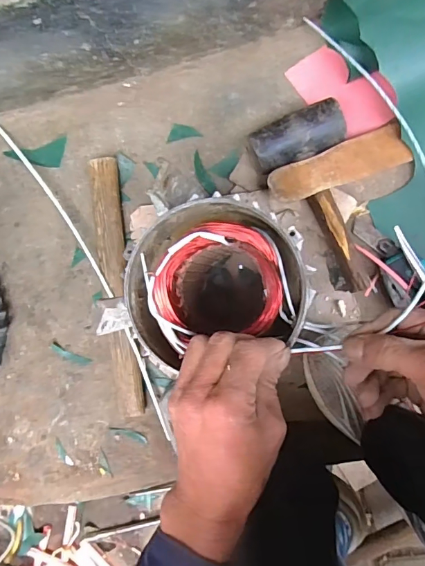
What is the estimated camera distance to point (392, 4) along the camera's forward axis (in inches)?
16.68

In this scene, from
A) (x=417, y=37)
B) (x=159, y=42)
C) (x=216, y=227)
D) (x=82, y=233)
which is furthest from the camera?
(x=82, y=233)

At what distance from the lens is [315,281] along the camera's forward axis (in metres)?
0.512

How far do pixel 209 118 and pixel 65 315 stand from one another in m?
0.314

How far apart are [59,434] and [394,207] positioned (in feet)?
1.662

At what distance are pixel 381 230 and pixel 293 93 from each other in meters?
0.197

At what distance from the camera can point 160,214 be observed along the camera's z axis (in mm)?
370

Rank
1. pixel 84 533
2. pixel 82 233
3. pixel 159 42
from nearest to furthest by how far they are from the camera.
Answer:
pixel 159 42 → pixel 82 233 → pixel 84 533

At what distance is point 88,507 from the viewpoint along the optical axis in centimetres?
74.2

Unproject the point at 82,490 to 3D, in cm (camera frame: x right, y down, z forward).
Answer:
(-17.7, 28.1, 58.4)

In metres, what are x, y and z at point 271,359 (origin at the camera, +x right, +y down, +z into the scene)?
(0.044, 0.057, 0.323)

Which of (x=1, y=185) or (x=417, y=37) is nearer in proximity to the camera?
(x=417, y=37)

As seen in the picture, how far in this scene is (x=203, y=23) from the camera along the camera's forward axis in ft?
1.573

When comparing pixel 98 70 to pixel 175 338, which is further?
pixel 98 70

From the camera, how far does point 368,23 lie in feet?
1.400

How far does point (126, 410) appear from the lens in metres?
0.537

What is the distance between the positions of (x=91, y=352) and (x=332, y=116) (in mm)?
404

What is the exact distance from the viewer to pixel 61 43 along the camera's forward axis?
1.538 feet

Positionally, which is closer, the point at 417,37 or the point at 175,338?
the point at 175,338

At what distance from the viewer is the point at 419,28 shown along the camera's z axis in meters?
0.419

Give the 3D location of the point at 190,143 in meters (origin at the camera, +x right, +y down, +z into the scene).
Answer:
(-0.027, -0.175, 0.543)

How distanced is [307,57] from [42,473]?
637 mm

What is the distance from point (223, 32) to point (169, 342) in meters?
0.369
